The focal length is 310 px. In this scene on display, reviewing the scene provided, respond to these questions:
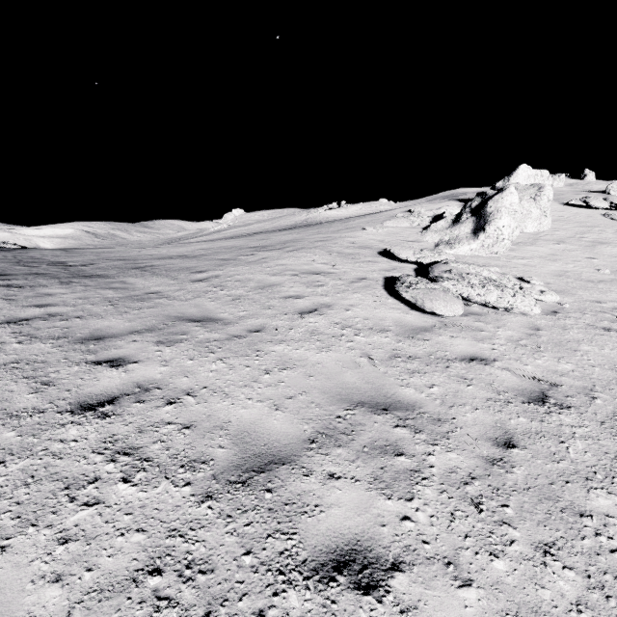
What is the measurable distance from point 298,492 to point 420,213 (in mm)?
16553

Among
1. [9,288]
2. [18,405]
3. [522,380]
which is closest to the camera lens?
[18,405]

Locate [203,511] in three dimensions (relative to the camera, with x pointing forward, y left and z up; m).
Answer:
(2.58, 0.87, -1.69)

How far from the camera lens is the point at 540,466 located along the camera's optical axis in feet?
10.6

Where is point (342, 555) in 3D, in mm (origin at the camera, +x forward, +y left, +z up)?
(2326, -258, -1865)

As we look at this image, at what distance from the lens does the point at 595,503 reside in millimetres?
2852

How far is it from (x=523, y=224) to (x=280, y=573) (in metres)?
17.0

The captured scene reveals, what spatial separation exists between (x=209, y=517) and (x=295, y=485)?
0.76 m

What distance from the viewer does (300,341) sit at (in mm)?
5496

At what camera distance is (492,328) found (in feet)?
21.1

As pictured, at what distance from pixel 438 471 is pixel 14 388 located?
5.19m

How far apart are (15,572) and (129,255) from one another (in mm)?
15721

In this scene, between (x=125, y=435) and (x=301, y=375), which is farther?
(x=301, y=375)

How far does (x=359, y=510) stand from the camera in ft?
8.73

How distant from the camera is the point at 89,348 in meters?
5.05

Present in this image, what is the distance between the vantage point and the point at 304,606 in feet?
6.66

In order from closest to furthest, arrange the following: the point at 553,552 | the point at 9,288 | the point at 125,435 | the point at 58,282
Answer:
the point at 553,552 < the point at 125,435 < the point at 9,288 < the point at 58,282

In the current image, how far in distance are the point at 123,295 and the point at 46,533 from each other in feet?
22.0

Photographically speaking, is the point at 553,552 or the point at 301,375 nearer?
the point at 553,552

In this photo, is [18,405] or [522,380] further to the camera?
[522,380]

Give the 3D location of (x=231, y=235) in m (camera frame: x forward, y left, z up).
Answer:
(43.84, 10.89, 10.34)

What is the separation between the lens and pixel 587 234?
45.9 feet

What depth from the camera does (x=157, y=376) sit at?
170 inches
